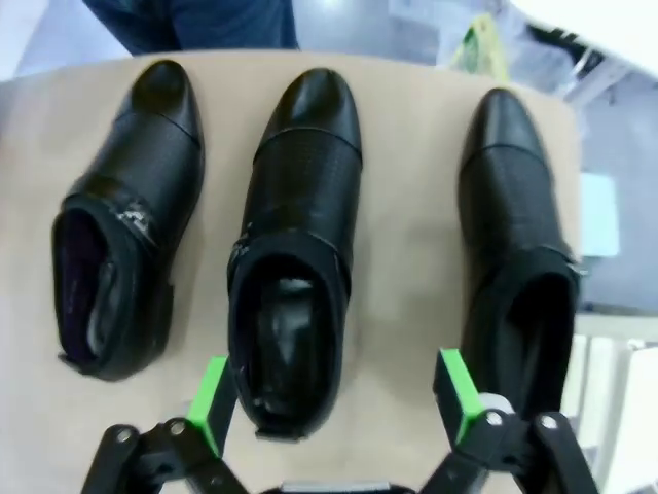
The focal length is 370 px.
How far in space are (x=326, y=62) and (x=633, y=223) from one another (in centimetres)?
139.6

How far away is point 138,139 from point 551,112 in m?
0.37

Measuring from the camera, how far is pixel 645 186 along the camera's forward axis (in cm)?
108.2

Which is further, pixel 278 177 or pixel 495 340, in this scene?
pixel 278 177

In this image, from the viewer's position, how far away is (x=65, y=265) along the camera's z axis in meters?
0.22

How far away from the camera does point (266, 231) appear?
0.685 ft

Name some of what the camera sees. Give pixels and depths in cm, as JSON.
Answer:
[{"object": "black shoe", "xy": [514, 237], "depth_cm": 21.2}]

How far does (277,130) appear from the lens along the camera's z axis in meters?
0.26

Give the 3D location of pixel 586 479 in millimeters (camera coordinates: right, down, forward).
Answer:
(65, 57, 66)

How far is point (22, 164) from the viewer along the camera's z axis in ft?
1.03

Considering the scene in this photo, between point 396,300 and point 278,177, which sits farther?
point 396,300

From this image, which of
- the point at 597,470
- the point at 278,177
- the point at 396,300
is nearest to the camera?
the point at 278,177

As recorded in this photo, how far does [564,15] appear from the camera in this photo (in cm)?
29.5

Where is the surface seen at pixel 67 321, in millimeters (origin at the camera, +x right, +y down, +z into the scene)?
(-181, 46, 211)

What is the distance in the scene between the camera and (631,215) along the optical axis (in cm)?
108.0

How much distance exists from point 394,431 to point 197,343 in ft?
0.59

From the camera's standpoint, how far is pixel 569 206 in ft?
0.95

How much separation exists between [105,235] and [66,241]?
3.9 centimetres
